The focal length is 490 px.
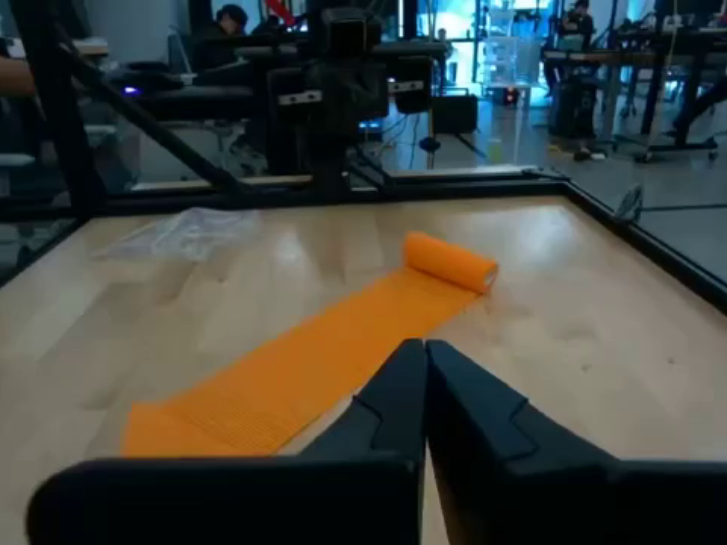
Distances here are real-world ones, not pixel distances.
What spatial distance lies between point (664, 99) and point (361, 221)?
4.498 metres

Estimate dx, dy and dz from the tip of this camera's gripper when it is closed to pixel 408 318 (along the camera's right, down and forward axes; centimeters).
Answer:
(2.7, 2.3, 33.7)

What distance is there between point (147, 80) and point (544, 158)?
11.328ft

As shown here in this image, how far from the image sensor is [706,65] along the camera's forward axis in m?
3.889

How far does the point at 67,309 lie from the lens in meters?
0.491

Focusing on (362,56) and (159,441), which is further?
(362,56)

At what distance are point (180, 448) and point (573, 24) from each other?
4860mm

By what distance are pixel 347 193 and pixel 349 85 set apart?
0.226 m

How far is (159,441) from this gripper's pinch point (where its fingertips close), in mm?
271

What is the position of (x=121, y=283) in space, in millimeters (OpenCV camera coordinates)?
(-262, 12, 539)

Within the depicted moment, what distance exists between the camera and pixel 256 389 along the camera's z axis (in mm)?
364

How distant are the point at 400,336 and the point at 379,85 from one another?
0.978 ft

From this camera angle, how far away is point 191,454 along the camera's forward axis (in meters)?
0.307

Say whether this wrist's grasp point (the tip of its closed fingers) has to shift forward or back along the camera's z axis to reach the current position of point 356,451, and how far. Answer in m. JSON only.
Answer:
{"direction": "back", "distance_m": 0.049}

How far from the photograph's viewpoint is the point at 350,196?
75.5 cm

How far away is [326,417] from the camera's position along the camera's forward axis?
1.099 ft

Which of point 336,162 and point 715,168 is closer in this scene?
point 336,162

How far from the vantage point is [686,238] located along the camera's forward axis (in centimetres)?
248.3

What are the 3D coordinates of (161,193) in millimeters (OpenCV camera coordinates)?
(-319, -126, 786)

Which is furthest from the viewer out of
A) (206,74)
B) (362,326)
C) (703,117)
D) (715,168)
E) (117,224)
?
(703,117)

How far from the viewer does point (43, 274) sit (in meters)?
0.569

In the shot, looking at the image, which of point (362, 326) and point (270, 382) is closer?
point (270, 382)

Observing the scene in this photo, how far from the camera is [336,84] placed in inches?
21.38

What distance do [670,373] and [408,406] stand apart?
368 mm

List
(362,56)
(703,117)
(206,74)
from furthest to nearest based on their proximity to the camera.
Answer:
(703,117), (206,74), (362,56)

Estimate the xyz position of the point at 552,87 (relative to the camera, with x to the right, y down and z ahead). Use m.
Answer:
(1.748, -1.718, 4.485)

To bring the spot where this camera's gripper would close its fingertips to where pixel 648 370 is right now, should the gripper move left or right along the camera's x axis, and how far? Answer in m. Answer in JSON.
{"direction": "right", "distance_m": 0.202}
